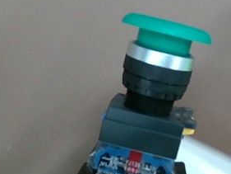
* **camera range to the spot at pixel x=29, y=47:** 33.4cm
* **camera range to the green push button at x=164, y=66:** 11.7cm
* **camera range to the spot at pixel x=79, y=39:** 32.5cm
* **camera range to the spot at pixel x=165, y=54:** 11.6cm
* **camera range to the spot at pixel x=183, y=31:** 11.6cm
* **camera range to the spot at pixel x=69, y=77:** 33.5cm
